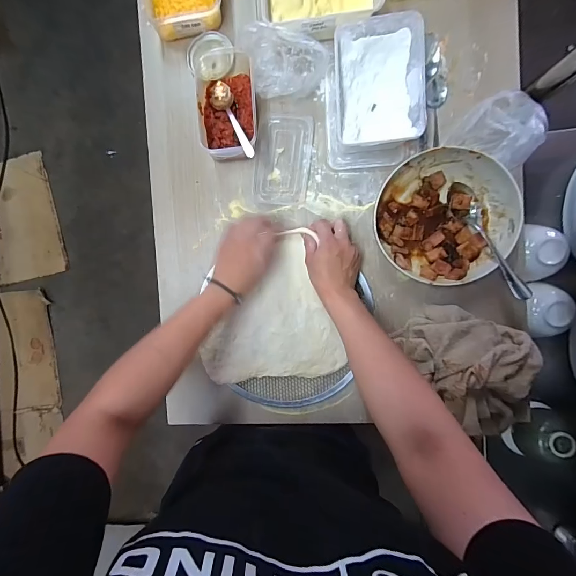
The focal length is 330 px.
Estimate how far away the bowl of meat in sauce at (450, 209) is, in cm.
50.3
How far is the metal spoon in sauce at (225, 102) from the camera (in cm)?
52.0
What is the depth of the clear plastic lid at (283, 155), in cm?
55.3
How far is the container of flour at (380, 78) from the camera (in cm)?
49.5
